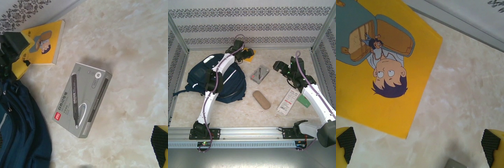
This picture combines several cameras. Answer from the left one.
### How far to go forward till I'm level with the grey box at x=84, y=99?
Roughly 20.3 centimeters ahead of the tips.

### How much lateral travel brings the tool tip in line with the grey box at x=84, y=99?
My estimate is 1.7 centimeters to the right.

